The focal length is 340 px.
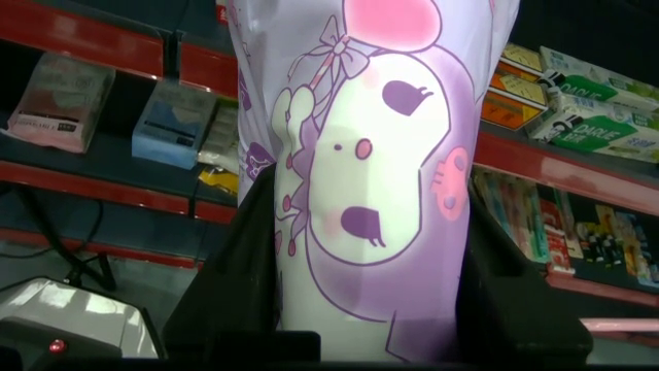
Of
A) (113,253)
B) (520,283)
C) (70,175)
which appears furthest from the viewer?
(113,253)

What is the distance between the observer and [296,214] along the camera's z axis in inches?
3.37

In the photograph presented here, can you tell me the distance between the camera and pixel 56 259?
0.983 metres

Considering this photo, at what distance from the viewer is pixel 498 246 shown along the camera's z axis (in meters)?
0.089

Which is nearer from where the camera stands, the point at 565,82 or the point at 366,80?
the point at 366,80

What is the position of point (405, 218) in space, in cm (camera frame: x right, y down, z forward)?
(1.8, 0.7, 7.9)

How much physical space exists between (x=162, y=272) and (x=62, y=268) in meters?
0.269

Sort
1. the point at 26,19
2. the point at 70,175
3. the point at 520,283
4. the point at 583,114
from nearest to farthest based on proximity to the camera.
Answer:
the point at 520,283 < the point at 26,19 < the point at 583,114 < the point at 70,175

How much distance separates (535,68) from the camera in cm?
37.5

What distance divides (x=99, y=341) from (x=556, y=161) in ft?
3.201

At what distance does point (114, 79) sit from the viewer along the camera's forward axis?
69.6 cm

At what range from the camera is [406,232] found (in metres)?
0.079

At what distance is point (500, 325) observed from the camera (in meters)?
0.070

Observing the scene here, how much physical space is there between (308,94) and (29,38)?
0.356m

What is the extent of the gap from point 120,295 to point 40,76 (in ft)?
2.141

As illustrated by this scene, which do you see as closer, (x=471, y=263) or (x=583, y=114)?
(x=471, y=263)

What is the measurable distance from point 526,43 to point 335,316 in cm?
47.2

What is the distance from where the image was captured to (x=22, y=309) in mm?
761

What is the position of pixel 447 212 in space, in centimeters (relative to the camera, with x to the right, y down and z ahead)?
(2.9, 0.6, 8.3)

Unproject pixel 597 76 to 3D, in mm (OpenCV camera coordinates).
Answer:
(326, -135, 402)

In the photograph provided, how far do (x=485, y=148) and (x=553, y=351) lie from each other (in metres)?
0.361

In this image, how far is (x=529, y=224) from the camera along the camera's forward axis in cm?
87.5

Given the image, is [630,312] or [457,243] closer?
[457,243]
